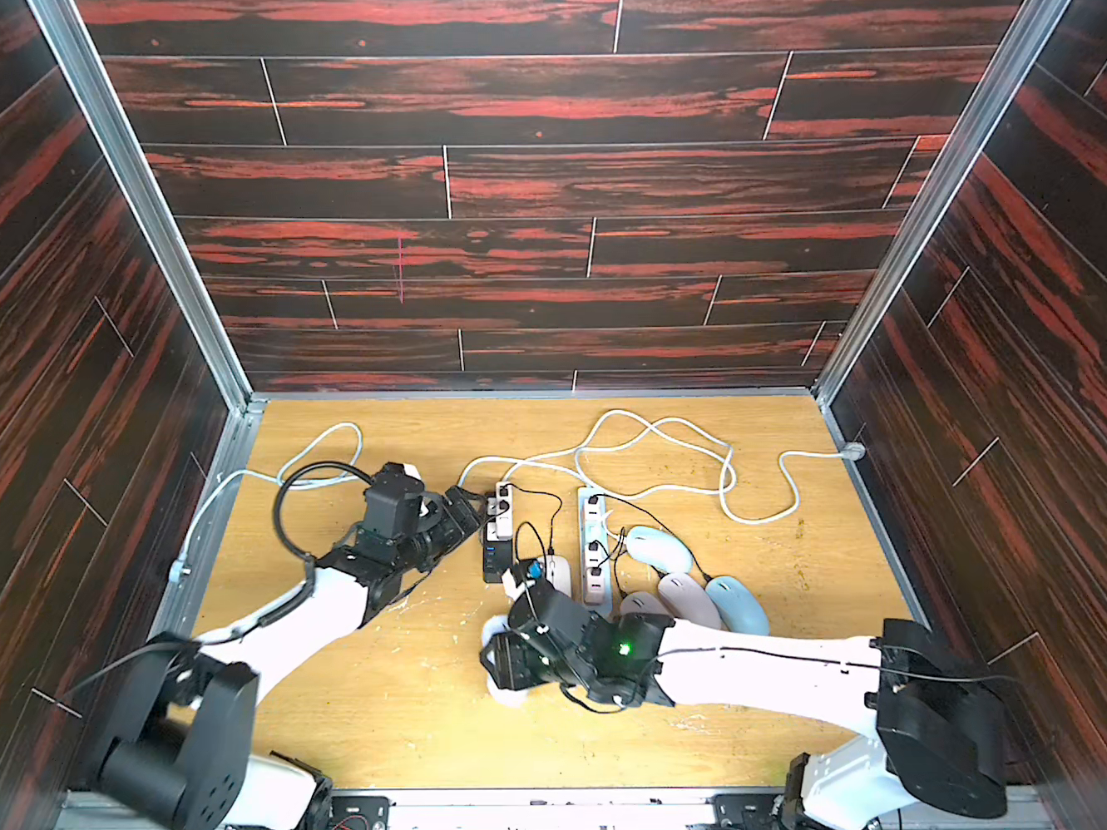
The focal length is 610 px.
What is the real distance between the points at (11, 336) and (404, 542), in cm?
50.2
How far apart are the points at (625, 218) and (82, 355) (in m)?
0.796
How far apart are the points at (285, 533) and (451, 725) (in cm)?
35.1
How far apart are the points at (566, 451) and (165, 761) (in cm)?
81.2
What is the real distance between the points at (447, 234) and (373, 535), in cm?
52.8
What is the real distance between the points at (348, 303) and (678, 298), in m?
0.581
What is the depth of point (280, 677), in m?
0.520
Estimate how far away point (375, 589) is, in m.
0.644
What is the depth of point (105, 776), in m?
0.440
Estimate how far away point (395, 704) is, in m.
0.855
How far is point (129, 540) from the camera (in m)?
0.917
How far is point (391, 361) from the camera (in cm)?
119.7
